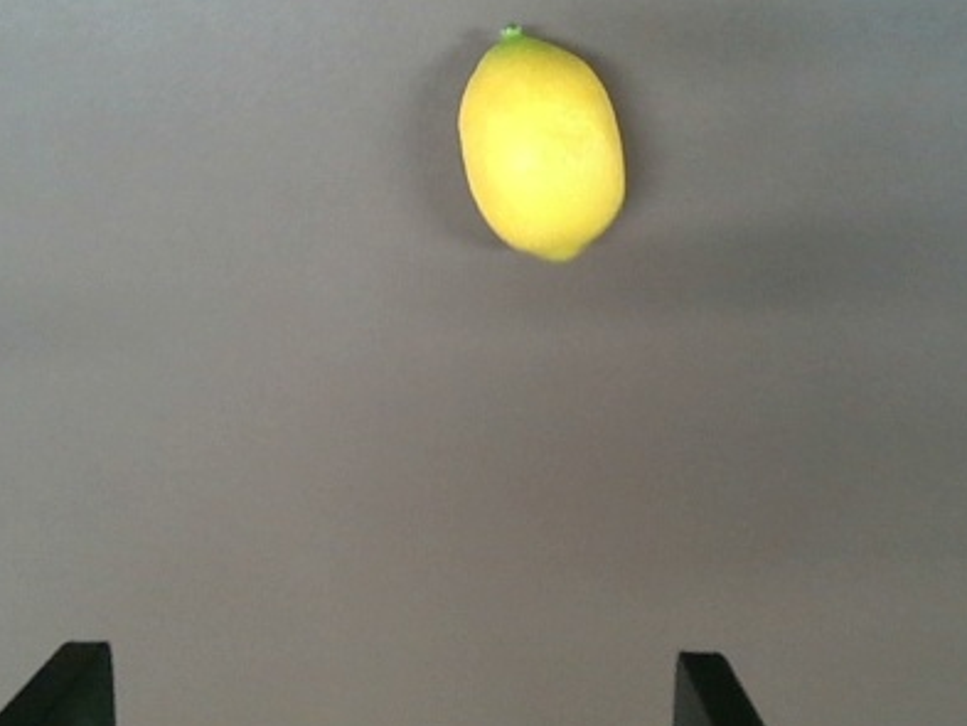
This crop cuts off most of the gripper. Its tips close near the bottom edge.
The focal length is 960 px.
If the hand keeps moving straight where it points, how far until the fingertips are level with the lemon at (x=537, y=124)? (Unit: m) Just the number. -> 0.205
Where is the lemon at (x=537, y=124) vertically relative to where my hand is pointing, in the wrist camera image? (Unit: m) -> up 0.125
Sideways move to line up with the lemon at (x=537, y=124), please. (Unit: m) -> right 0.041
